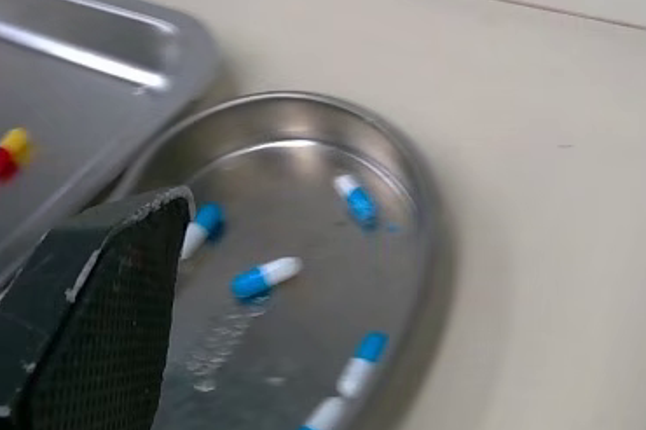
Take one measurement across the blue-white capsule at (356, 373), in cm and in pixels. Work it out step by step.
Actual size ≈ 2.0 cm
Edges: (344, 395), (379, 333)
Apparent size = √((379 − 344)² + (395 − 333)²) = 71 px
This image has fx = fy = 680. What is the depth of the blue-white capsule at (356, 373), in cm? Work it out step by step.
Depth = focal length × actual size / apparent size = 680 × 2.0 / 71 = 19.2 cm
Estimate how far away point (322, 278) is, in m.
0.22
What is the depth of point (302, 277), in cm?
21.9
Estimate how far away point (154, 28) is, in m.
0.30
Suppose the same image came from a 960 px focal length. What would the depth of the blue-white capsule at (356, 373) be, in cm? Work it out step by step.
Depth = focal length × actual size / apparent size = 960 × 2.0 / 71 = 27.0 cm
